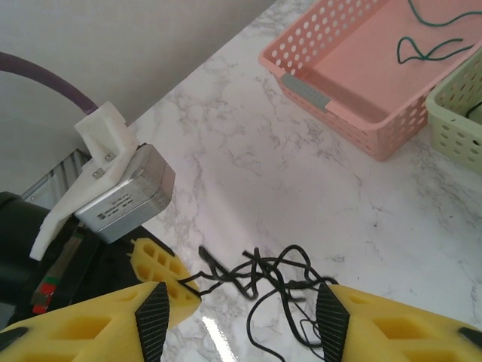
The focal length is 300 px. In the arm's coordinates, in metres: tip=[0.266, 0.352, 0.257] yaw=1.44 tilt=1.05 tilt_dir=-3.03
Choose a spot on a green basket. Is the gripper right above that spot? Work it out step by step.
Green basket: at (456, 133)
Where the gripper would land: (342, 342)
Gap right in the picture ≈ 0.138 m
Gap up in the picture ≈ 0.166 m
Picture right, in the arm's axes = (cos(yaw), sin(yaw)) = (cos(1.44), sin(1.44)) = (0.130, 0.991)
Picture up, in the arm's axes = (-sin(yaw), cos(yaw)) = (-0.991, 0.130)
Move = gap right · picture right + gap up · picture up = 0.138 · (0.130, 0.991) + 0.166 · (-0.991, 0.130) = (-0.147, 0.158) m
New position = tip + move = (0.266, 0.352) + (-0.147, 0.158) = (0.119, 0.510) m
Distance to move = √((-0.147)² + 0.158²) = 0.216 m
Lined up (within 0.02 m)? 0.216 ≥ 0.02, so no
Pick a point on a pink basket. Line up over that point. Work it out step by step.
Pink basket: at (332, 62)
Where the gripper would land: (342, 342)
Gap right in the picture ≈ 0.050 m, after correcting for the viewing angle (in raw pixels, the point is left of the landing spot)
Gap up in the picture ≈ 0.373 m
Picture right, in the arm's axes = (cos(yaw), sin(yaw)) = (cos(1.44), sin(1.44)) = (0.130, 0.991)
Picture up, in the arm's axes = (-sin(yaw), cos(yaw)) = (-0.991, 0.130)
Move = gap right · picture right + gap up · picture up = 0.050 · (0.130, 0.991) + 0.373 · (-0.991, 0.130) = (-0.363, 0.098) m
New position = tip + move = (0.266, 0.352) + (-0.363, 0.098) = (-0.097, 0.450) m
Distance to move = √((-0.363)² + 0.098²) = 0.376 m
Already lined up (within 0.02 m)? 0.376 ≥ 0.02, so no
